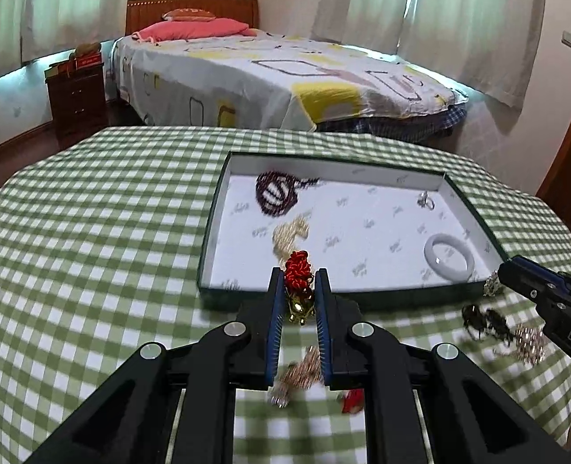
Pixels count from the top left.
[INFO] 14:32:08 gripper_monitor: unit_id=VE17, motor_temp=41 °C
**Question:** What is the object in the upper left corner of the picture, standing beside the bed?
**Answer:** It is a small dark reddish-brown wooden cabinet.

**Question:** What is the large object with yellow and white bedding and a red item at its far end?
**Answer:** A bed

**Question:** What's the z-distance of the spot at (x=83, y=156) from the camera?
**Answer:** 14.4 in

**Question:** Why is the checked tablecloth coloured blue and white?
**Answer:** The checked tablecloth is not blue and white; it is green and white.

**Question:** Give me the depth of the spot at (x=154, y=282).
**Answer:** 8.9 in

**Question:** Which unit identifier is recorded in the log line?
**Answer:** VE17

**Question:** How far away from the viewer does the red-knotted gold charm located at (x=299, y=287) sit?
**Answer:** 4.7 in

